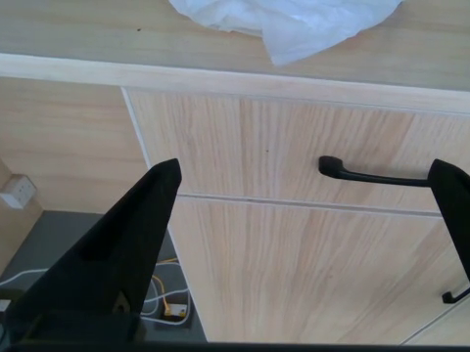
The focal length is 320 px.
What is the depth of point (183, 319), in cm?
99.0
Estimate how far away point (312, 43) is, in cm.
20.0
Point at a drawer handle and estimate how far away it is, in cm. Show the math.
Position in the image: (333, 169)
Edge pixels: (318, 163), (409, 186)
Apparent size = √((409 - 318)² + (186 - 163)²) = 94 px
Physical size ≈ 9.0 cm
Depth = focal length × physical size / apparent size = 320 × 9.0 / 94 = 30.6 cm
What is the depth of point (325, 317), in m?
0.592
